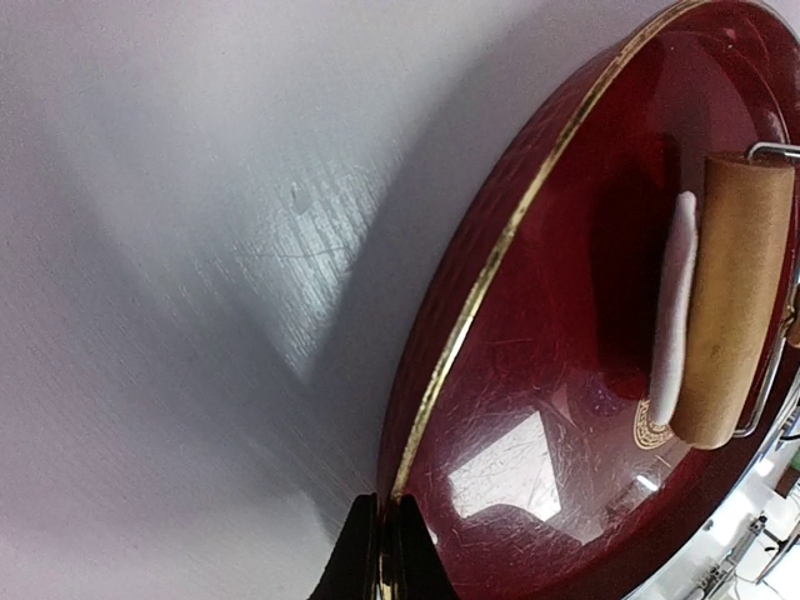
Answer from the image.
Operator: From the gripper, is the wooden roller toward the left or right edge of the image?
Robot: Right
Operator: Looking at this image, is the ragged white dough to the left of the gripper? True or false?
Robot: False
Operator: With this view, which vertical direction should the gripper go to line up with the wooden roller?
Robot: Up
